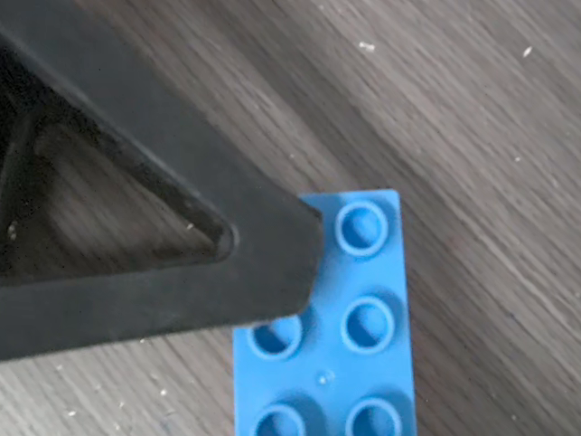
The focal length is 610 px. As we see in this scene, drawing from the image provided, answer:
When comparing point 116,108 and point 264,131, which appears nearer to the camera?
point 116,108

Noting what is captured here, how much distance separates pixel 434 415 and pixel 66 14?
0.10 meters

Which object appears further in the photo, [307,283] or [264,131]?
[264,131]

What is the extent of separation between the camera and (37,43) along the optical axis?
0.09 metres

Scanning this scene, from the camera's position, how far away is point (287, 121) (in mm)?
156

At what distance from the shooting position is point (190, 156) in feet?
0.31

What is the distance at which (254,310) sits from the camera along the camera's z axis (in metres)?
0.10

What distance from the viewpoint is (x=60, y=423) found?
145 mm

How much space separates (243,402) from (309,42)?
0.09 metres

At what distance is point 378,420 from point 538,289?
0.06m

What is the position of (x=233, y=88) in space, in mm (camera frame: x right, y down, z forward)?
(-14, -31, 160)

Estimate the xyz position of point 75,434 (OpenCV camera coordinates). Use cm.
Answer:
(-4.8, 4.6, 14.4)

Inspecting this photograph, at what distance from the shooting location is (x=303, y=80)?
158 millimetres

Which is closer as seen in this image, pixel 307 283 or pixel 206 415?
pixel 307 283

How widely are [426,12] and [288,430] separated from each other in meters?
0.11

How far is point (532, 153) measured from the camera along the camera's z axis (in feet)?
0.48

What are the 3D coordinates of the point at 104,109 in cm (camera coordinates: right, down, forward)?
(-2.5, -1.4, 8.9)

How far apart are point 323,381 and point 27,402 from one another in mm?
81

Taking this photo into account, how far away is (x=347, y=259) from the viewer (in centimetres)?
10.7

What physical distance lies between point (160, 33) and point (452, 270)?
0.09 metres

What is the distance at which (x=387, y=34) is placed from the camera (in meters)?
0.16
